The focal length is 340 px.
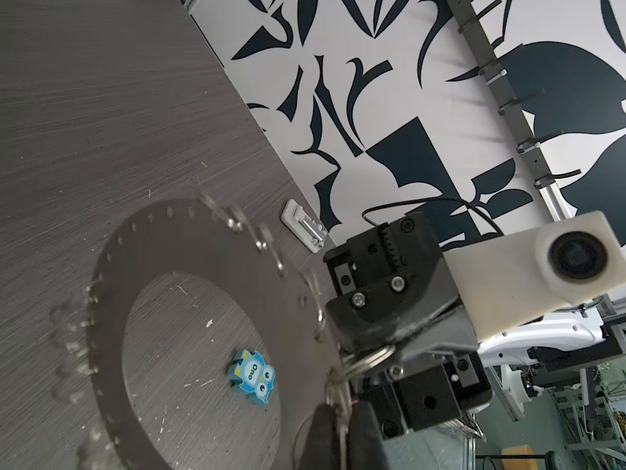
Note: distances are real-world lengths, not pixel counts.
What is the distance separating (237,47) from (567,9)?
0.642 metres

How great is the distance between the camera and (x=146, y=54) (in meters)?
0.592

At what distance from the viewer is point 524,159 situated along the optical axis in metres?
0.607

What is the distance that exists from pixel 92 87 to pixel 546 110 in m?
0.737

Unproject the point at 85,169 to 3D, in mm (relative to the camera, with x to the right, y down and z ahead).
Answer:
(-280, -76, 443)

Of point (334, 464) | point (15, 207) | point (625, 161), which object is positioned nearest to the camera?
point (334, 464)

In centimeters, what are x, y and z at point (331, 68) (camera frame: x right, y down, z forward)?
(4.3, -32.9, 70.9)

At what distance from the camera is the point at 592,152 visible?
0.573 meters

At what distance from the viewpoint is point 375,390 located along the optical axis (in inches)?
6.68

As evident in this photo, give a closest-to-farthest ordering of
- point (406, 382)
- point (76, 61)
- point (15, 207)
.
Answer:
point (406, 382)
point (15, 207)
point (76, 61)

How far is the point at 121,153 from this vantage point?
48.8 centimetres

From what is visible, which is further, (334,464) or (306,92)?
(306,92)

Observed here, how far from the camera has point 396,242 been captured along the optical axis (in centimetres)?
17.9

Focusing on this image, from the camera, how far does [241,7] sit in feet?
2.413

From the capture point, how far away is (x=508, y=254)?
162mm

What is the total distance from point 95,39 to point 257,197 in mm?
329

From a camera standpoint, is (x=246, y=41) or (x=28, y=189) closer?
(x=28, y=189)

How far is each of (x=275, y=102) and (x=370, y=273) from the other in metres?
0.689

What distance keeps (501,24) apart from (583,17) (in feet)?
0.400

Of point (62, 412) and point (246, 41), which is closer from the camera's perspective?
point (62, 412)

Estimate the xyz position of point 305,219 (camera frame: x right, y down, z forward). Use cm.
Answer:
(-1.0, -3.1, 72.9)

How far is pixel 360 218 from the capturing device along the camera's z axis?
0.822 metres

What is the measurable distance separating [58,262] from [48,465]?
7.09 inches
